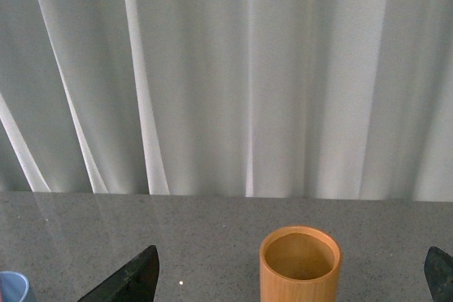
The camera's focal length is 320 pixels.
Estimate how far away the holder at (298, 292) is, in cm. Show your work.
Real span ≈ 7.8 cm
Opposite edges: (260, 294), (337, 294)
Span in the image = 337 − 260 = 77 px
Distance from the camera = focal length × real span / span in the image = 320 × 7.8 / 77 = 32.4 cm
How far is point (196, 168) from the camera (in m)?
0.652
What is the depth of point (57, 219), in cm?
60.7
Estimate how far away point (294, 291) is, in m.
0.301
